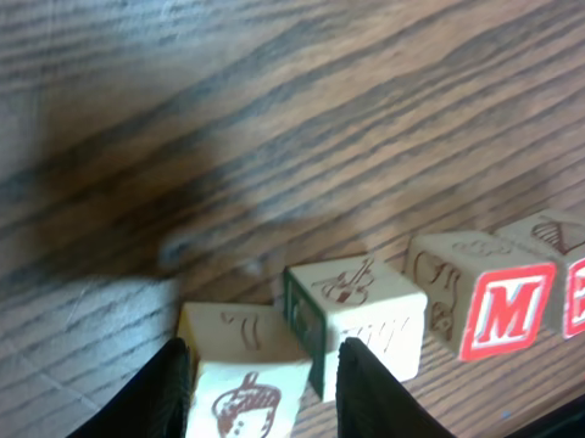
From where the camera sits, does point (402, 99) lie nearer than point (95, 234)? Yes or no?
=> No
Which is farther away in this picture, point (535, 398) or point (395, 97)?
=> point (535, 398)
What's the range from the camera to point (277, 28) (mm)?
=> 102
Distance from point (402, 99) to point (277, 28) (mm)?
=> 44
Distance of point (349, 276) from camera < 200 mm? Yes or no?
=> Yes
